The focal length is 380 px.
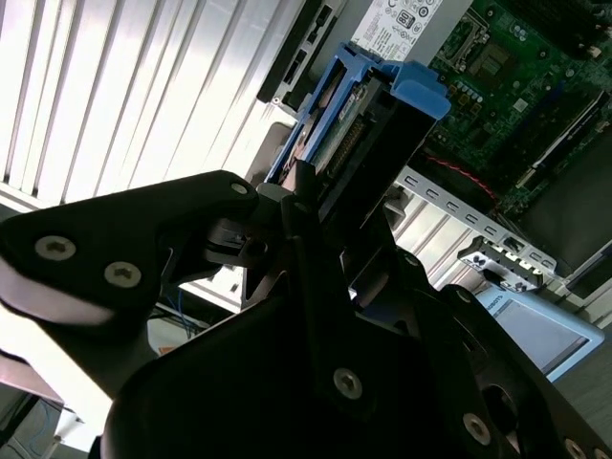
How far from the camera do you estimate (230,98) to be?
0.459 metres

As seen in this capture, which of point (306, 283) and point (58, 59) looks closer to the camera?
point (306, 283)

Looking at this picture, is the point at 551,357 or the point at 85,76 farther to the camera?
the point at 551,357

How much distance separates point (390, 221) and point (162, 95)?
1.064 feet

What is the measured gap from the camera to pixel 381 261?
12.5 centimetres

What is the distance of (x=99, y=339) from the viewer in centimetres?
6.7

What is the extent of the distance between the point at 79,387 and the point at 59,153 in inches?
21.45

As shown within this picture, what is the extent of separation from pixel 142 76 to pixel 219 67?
3.73 inches

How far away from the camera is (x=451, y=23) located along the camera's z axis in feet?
0.893

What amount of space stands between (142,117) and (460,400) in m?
0.497

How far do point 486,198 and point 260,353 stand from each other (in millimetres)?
317

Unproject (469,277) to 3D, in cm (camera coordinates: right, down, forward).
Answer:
(24.7, 7.6, 56.3)

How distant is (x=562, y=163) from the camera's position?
1.495 ft

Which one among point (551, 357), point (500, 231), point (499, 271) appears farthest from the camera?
point (551, 357)

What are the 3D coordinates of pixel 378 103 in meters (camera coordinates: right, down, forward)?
(0.024, -0.040, 0.122)

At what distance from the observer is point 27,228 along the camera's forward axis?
0.068 metres

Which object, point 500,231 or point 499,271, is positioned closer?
point 500,231

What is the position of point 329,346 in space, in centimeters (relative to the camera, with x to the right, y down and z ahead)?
(0.5, 2.3, 7.1)

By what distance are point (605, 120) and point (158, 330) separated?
160.0cm

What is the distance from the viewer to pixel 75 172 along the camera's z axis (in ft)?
1.702

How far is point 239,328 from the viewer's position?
0.074 metres

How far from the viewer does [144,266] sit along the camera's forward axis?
0.239ft

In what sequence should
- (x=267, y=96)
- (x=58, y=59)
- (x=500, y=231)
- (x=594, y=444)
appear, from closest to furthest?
(x=594, y=444) → (x=267, y=96) → (x=500, y=231) → (x=58, y=59)
